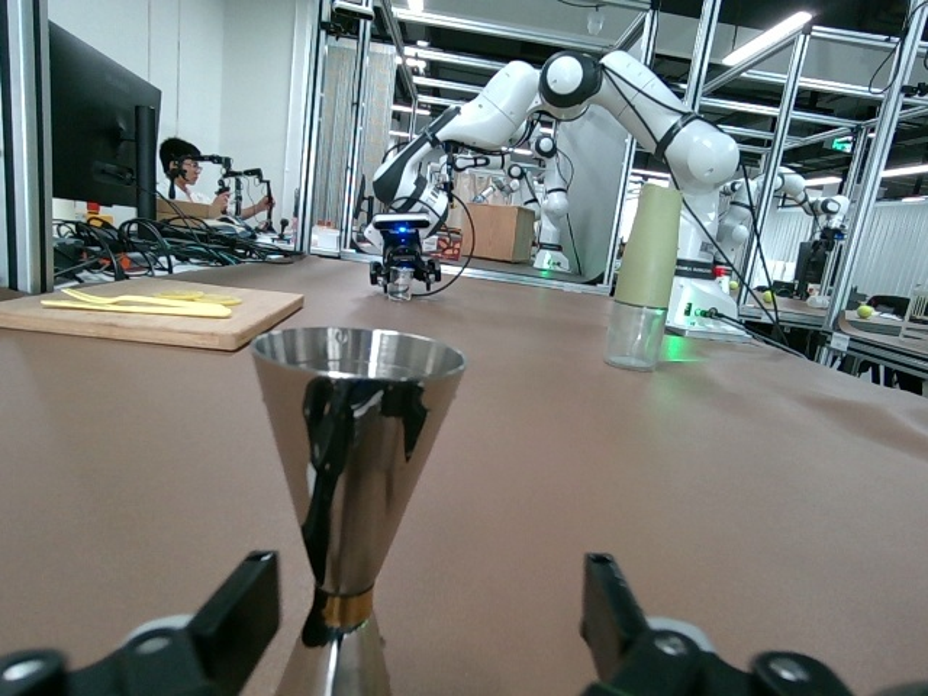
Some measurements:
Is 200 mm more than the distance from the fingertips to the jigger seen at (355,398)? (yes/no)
yes

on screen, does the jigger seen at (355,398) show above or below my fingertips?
above

